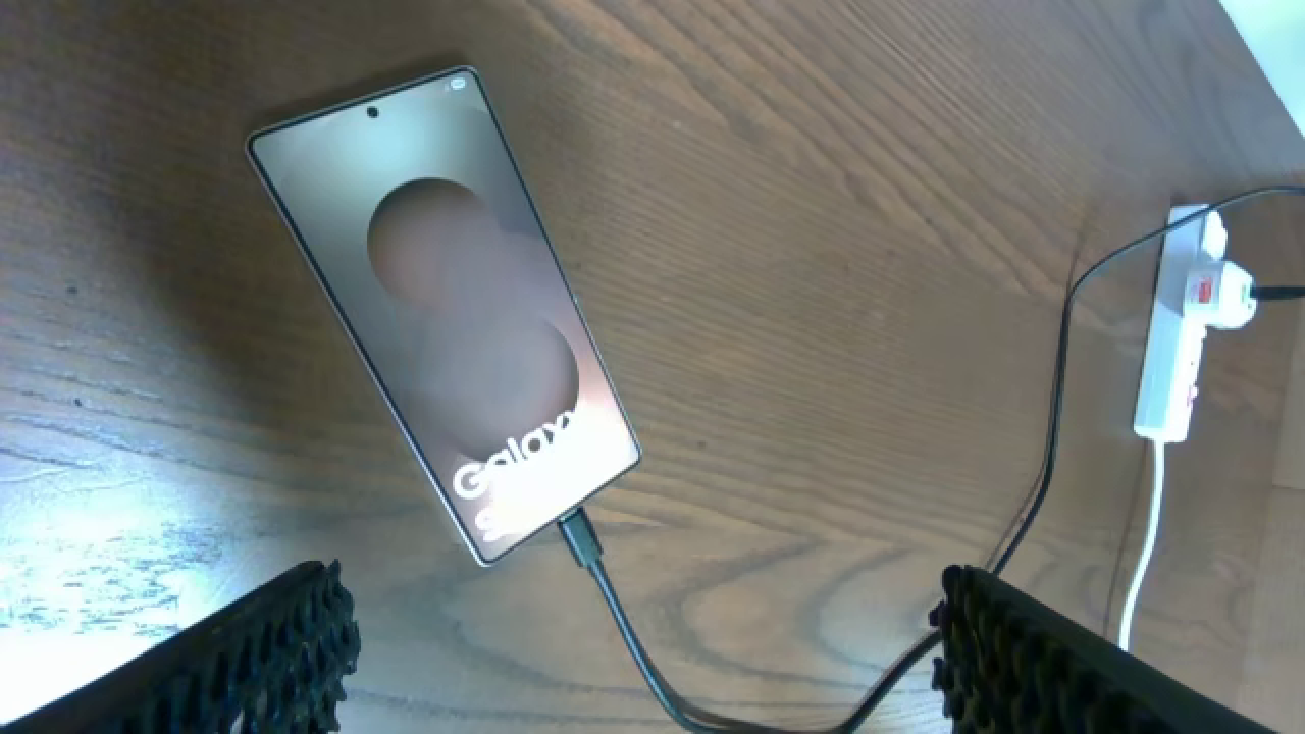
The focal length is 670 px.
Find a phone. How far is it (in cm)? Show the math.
Location: (388, 170)
Opposite edges: (354, 100), (579, 503)
Size in pixels = √((579 − 354)² + (503 − 100)²) = 462 px
Actual size ≈ 16.1 cm
Depth = focal length × actual size ÷ size in pixels = 670 × 16.1 ÷ 462 = 23.3 cm
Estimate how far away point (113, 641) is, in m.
0.190
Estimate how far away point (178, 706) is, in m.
0.062
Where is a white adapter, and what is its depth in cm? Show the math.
Location: (1204, 284)
Opposite edges: (1182, 439), (1218, 214)
Size in pixels = √((1218 − 1182)² + (439 − 214)²) = 228 px
Actual size ≈ 20.1 cm
Depth = focal length × actual size ÷ size in pixels = 670 × 20.1 ÷ 228 = 59.1 cm
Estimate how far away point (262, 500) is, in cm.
20.9
